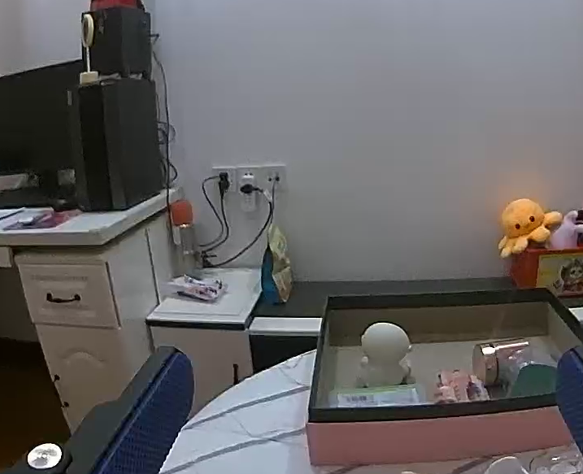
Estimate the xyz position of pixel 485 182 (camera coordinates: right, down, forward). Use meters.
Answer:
(0.594, -0.166, 1.452)

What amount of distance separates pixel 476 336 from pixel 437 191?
0.991 m

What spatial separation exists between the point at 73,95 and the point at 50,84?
0.950 ft

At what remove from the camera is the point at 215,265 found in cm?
164.7

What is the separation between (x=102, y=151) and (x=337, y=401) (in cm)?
109.5

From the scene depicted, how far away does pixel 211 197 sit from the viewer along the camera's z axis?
1.596 m

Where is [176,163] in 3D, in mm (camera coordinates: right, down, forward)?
(-377, -236, 1595)

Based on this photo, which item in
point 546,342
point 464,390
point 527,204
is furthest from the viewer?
point 527,204

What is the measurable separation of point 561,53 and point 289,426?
4.623 ft

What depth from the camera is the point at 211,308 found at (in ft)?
4.489

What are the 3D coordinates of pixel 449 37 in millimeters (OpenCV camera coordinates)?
(458, -596, 1358)

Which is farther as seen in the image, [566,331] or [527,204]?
[527,204]

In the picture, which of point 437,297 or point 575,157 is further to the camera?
point 575,157

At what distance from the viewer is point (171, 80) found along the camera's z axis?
1530 millimetres

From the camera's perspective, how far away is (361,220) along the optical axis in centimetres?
154.8

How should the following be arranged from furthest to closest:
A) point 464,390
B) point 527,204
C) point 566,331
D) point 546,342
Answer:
point 527,204, point 546,342, point 566,331, point 464,390

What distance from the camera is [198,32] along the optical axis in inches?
58.16

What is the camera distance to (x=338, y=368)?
0.520m

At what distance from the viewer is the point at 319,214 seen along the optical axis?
1.564 metres

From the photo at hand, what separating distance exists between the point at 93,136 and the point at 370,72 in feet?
2.682

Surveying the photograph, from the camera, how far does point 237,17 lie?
144.6cm

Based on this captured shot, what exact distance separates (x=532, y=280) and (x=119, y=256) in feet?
3.706

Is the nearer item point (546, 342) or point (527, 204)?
point (546, 342)
